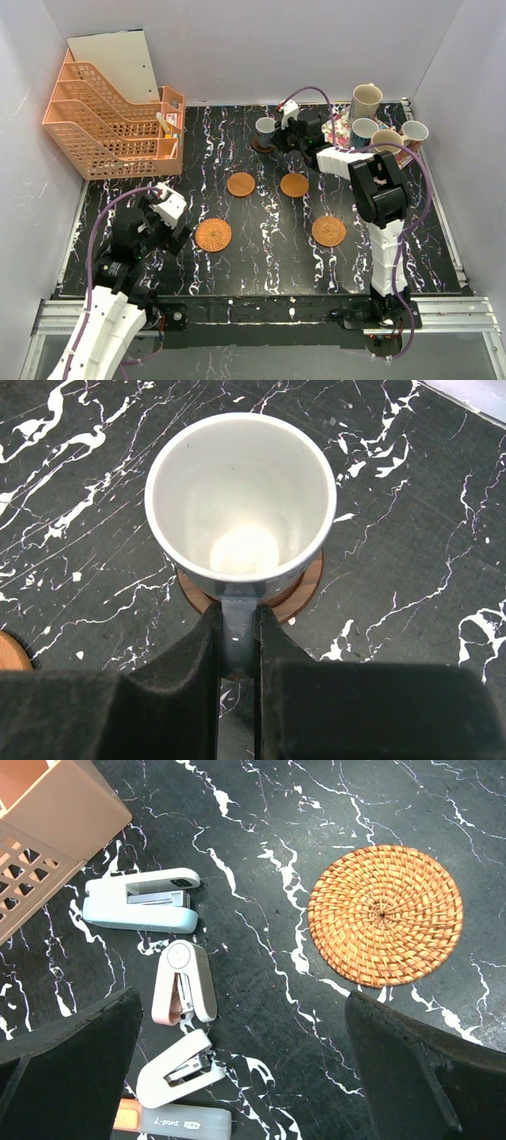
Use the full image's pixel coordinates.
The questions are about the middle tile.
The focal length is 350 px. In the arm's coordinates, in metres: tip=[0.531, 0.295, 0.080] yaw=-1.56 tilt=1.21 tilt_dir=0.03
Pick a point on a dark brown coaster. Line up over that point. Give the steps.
Dark brown coaster: pixel (295, 603)
Spot straight below the gripper: (240, 611)
Error right in the image ≈ 0.027 m
Error up in the image ≈ 0.016 m
Image right, in the arm's axes = (cos(yaw), sin(yaw)) = (cos(-1.56), sin(-1.56)) = (0.011, -1.000)
Image up, in the arm's axes = (-sin(yaw), cos(yaw)) = (1.000, 0.011)
Move = error right × image right + error up × image up = 0.027 × (0.011, -1.000) + 0.016 × (1.000, 0.011) = (0.016, -0.027) m
Goal = tip + move = (0.531, 0.295) + (0.016, -0.027) = (0.547, 0.268) m
Distance to move = √(0.016² + (-0.027)²) = 0.031 m
Lined up already (within 0.02 m)? 0.031 ≥ 0.02, so no
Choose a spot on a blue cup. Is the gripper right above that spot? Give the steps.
Blue cup: pixel (240, 502)
Spot straight below the gripper: (240, 611)
Error right in the image ≈ 0.001 m
Error up in the image ≈ 0.050 m
Image right, in the arm's axes = (cos(yaw), sin(yaw)) = (cos(-1.56), sin(-1.56)) = (0.011, -1.000)
Image up, in the arm's axes = (-sin(yaw), cos(yaw)) = (1.000, 0.011)
Move = error right × image right + error up × image up = 0.001 × (0.011, -1.000) + 0.050 × (1.000, 0.011) = (0.050, 0.000) m
Goal = tip + move = (0.531, 0.295) + (0.050, 0.000) = (0.581, 0.295) m
Distance to move = √(0.050² + 0.000²) = 0.050 m
Lined up (within 0.02 m)? 0.050 ≥ 0.02, so no
